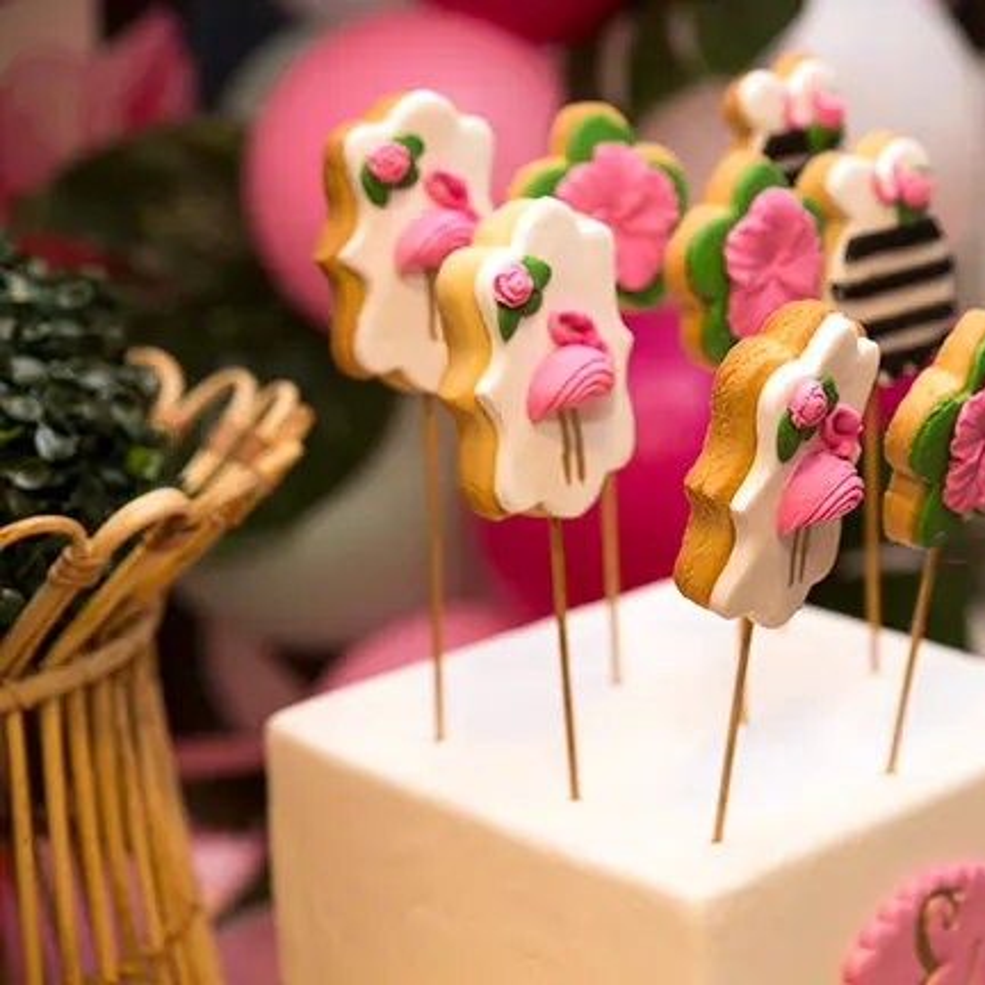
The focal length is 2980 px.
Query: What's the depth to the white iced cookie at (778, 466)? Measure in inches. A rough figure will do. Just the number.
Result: 26
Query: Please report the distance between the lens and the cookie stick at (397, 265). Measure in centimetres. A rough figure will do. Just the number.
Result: 74
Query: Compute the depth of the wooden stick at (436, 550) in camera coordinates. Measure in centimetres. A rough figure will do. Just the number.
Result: 78
